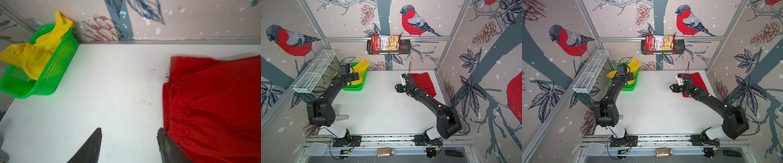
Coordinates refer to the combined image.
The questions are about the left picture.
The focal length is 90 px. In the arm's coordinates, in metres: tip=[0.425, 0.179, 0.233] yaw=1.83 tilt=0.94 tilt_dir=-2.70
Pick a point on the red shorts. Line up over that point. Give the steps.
Red shorts: pixel (211, 106)
Spot straight below the gripper: (145, 129)
Gap right in the picture ≈ 0.181 m
Gap up in the picture ≈ 0.051 m
Picture right, in the arm's axes = (cos(yaw), sin(yaw)) = (cos(1.83), sin(1.83)) = (-0.256, 0.967)
Picture up, in the arm's axes = (-sin(yaw), cos(yaw)) = (-0.967, -0.256)
Move = gap right * picture right + gap up * picture up = 0.181 * (-0.256, 0.967) + 0.051 * (-0.967, -0.256) = (-0.096, 0.162) m
Goal = tip + move = (0.425, 0.179) + (-0.096, 0.162) = (0.329, 0.341) m
Distance to move = sqrt((-0.096)^2 + 0.162^2) = 0.188 m
Lined up before moving (within 0.02 m)? 0.188 >= 0.02, so no
